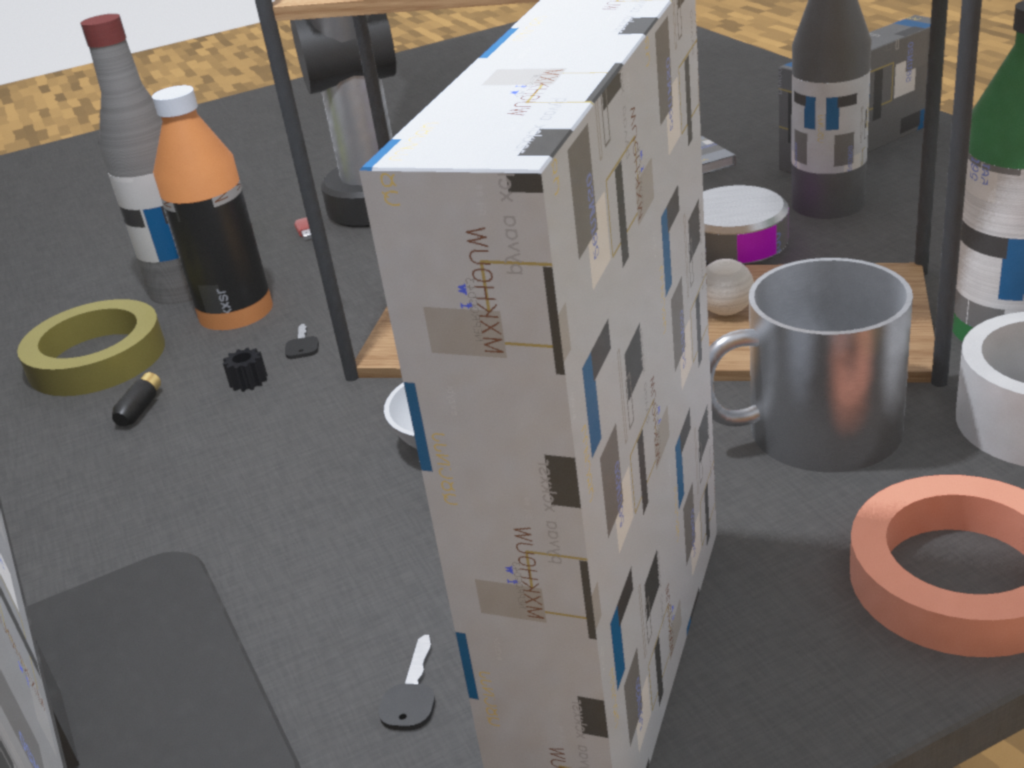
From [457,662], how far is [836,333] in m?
0.268

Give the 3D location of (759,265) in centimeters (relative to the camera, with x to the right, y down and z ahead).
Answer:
(18.9, -9.1, 88.6)

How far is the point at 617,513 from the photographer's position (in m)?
0.429

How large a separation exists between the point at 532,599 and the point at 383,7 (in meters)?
0.409

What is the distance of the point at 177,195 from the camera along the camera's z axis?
2.835 ft

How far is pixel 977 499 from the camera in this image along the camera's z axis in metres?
0.608

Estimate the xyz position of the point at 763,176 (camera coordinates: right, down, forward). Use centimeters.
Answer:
(22.7, -18.7, 104.5)

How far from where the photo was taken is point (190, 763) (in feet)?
1.774

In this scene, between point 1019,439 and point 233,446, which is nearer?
point 1019,439

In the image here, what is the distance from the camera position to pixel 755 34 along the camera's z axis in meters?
4.043

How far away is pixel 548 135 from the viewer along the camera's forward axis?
341 mm

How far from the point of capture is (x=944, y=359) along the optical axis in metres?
0.725

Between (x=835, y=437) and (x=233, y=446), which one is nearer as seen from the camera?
(x=835, y=437)

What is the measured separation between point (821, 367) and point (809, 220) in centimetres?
35.0

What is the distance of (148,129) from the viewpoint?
2.968 ft

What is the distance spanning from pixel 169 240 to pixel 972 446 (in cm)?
63.1

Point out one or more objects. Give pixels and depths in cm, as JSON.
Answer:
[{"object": "ball", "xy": [728, 286], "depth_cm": 80.3}, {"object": "plug", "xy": [135, 400], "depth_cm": 81.8}]

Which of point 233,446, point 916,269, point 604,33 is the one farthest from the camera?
point 916,269
